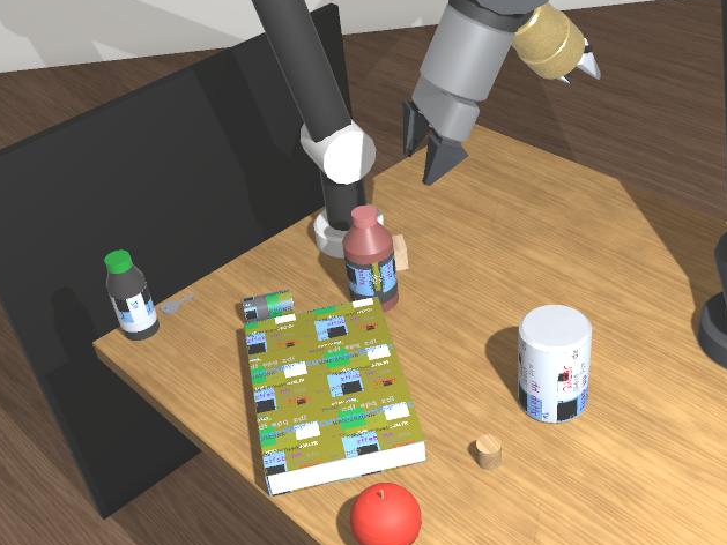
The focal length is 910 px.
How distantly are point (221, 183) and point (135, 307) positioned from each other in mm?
532

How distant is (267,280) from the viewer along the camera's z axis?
1222 millimetres

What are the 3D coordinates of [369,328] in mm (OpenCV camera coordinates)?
(7, 66, 1071)

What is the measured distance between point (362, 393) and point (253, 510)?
82.6 centimetres

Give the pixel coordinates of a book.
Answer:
(331,397)

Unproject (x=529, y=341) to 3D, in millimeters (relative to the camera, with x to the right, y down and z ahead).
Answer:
(168, 69, 915)

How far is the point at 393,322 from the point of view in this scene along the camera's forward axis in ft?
3.692

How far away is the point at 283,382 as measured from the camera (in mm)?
1014

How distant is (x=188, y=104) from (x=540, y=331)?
81.5cm

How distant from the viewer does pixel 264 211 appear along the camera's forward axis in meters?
1.709

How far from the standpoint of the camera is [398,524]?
82.3 centimetres

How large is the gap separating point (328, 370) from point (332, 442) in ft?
0.358

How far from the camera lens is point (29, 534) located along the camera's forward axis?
1734 mm

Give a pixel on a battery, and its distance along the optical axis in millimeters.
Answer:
[268,306], 1134 millimeters

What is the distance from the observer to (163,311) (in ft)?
3.893

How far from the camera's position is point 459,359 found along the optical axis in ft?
3.481

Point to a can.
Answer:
(554,363)

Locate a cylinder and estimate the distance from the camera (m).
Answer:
[489,452], 0.912 m
